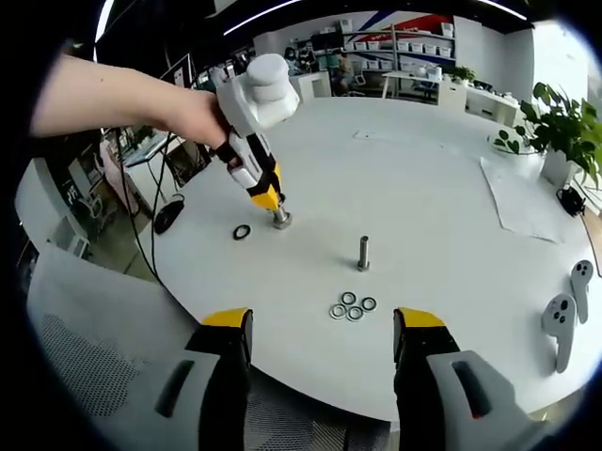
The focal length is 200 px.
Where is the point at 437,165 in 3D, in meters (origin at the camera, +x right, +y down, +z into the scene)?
(0.285, -0.135, 0.387)

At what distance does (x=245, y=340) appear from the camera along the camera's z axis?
0.081 meters

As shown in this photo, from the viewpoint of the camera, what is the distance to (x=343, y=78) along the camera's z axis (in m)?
3.332

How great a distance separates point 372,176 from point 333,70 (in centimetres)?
422.9

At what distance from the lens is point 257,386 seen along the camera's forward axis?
16.2 cm

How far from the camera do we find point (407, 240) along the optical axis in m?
0.271

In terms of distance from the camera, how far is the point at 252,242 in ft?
1.045

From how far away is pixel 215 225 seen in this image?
369mm

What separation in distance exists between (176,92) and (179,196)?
0.457 meters

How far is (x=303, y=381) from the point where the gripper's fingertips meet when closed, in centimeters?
12.6

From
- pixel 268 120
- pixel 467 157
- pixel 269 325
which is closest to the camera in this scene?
pixel 268 120

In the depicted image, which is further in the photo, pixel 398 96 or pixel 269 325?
pixel 398 96

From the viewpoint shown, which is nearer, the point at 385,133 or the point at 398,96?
the point at 385,133

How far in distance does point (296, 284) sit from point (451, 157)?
477 millimetres

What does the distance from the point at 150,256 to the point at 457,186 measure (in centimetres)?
69.9

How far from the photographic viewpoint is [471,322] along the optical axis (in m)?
0.165

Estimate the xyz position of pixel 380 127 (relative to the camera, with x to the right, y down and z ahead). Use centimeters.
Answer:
(21.3, -31.7, 57.6)

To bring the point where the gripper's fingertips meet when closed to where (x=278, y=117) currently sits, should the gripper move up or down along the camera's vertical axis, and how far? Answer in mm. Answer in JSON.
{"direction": "up", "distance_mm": 159}

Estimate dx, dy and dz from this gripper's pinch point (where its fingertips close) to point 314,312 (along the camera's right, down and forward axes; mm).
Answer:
(-13, 53, 96)

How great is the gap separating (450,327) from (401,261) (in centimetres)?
11.5

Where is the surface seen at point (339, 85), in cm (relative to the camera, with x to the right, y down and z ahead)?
(49.3, -293.6, 347.8)

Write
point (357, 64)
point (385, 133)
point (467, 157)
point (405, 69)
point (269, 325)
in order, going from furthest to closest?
1. point (357, 64)
2. point (405, 69)
3. point (385, 133)
4. point (467, 157)
5. point (269, 325)

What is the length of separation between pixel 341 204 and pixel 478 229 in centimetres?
25.1

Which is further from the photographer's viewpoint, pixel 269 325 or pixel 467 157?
pixel 467 157

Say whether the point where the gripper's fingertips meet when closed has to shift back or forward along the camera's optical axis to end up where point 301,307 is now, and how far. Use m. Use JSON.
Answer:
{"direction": "forward", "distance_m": 0.103}

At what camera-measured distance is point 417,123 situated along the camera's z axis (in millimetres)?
582

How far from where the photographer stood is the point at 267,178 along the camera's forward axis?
25.0 centimetres
